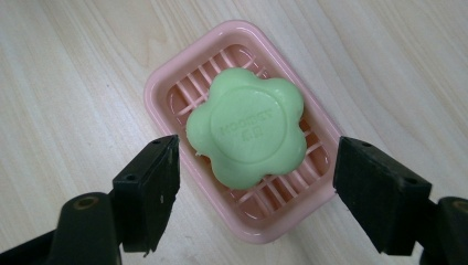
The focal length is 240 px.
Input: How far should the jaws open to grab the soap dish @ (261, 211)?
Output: Maybe 3.3 in.
